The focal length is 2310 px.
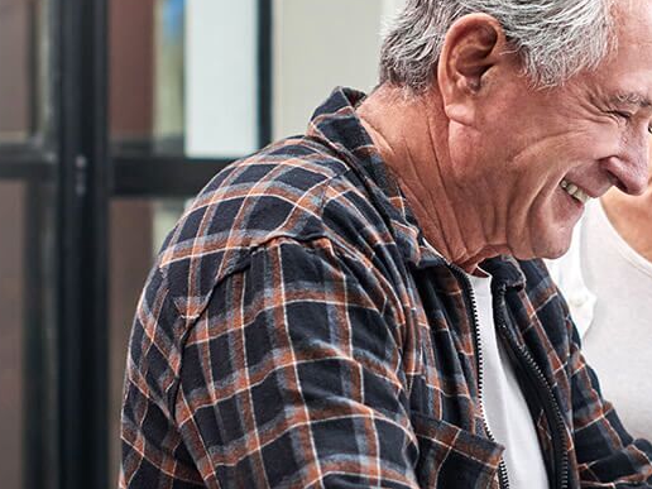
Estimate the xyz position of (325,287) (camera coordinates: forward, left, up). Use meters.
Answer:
(1.52, 0.00, -0.03)

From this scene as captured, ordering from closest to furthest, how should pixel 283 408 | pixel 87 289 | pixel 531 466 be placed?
pixel 283 408
pixel 531 466
pixel 87 289

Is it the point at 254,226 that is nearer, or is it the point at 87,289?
the point at 254,226

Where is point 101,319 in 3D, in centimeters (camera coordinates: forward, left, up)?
(369, 35, -12)

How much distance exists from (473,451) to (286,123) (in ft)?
7.19

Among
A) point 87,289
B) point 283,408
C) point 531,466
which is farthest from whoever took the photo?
point 87,289

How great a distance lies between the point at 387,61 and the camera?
69.5 inches

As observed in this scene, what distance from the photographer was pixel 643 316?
234 centimetres

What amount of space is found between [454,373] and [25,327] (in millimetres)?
2104

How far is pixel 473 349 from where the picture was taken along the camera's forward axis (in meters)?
1.73

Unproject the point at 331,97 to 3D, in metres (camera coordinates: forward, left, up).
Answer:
(1.75, 0.00, 0.11)

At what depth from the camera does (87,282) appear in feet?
12.1

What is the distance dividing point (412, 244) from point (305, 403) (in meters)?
0.22

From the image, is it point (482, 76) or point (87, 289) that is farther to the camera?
point (87, 289)

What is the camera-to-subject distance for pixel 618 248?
239 centimetres

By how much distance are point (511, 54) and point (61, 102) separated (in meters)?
2.04

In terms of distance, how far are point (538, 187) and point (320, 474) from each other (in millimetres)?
353

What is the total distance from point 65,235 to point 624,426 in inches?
63.9

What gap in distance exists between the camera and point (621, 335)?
234 cm

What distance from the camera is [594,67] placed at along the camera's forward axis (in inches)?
65.8

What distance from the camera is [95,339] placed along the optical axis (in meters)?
3.68

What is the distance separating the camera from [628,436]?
76.9 inches
